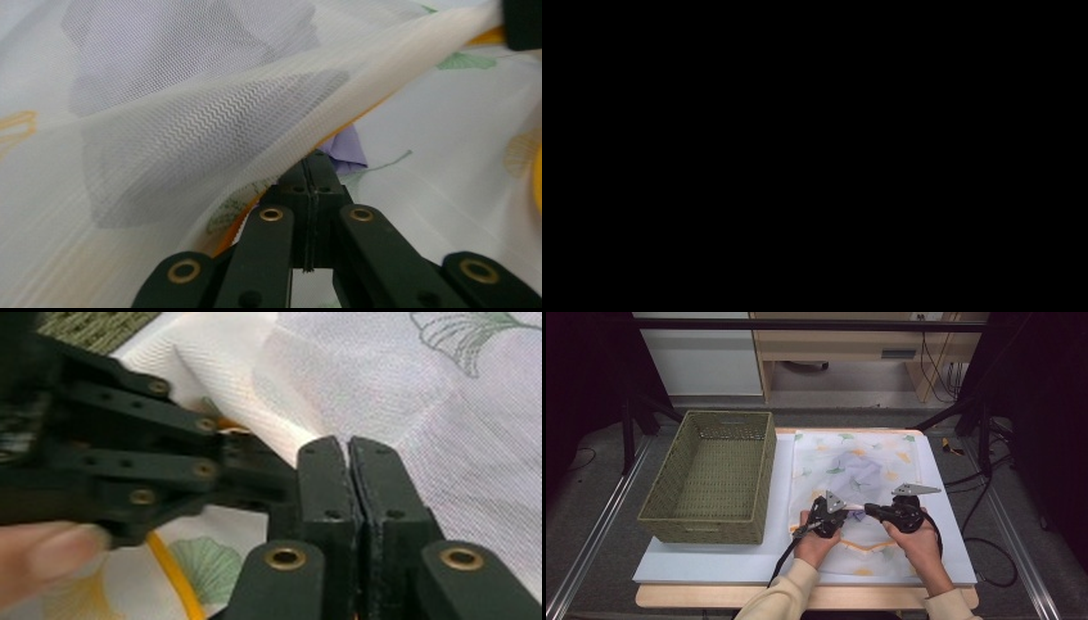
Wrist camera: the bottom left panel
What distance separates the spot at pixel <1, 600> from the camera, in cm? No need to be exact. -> The spot at pixel <1, 600> sits about 14cm away.
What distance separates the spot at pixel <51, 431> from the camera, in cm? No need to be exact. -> The spot at pixel <51, 431> sits about 15cm away.
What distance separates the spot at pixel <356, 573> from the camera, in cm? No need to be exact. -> The spot at pixel <356, 573> sits about 8cm away.
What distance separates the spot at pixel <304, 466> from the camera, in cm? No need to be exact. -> The spot at pixel <304, 466> sits about 9cm away.
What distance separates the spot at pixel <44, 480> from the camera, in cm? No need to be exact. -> The spot at pixel <44, 480> sits about 13cm away.
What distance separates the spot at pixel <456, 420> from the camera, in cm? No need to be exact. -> The spot at pixel <456, 420> sits about 17cm away.
